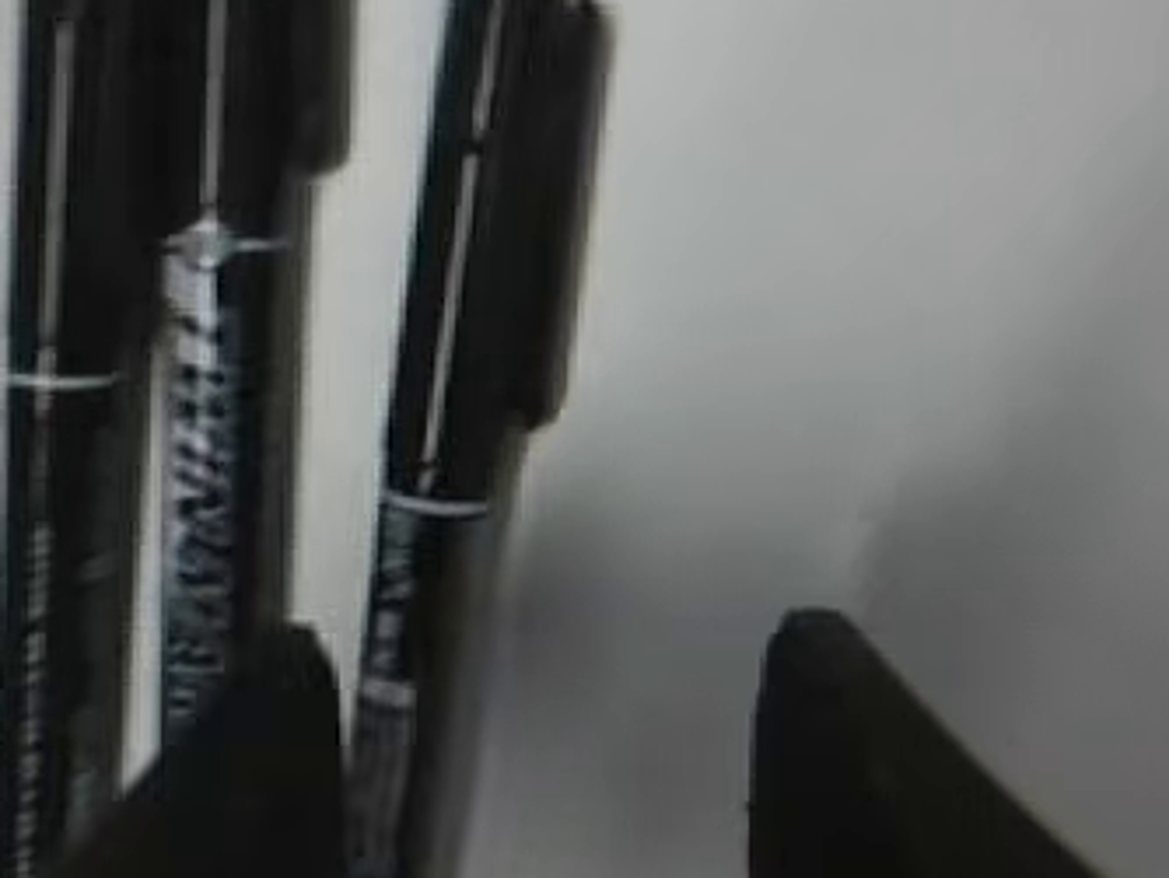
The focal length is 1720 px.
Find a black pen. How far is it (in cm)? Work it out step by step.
Pixel: (82, 159)
Opposite edges: (9, 355), (142, 361)
Size in pixels = sqrt((142 - 9)**2 + (361 - 355)**2) = 133 px
True size ~ 1.1 cm
Distance = focal length * true size / size in pixels = 1720 * 1.1 / 133 = 14.2 cm
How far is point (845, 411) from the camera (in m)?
0.149
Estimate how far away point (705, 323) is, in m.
0.148
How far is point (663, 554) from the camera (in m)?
0.152
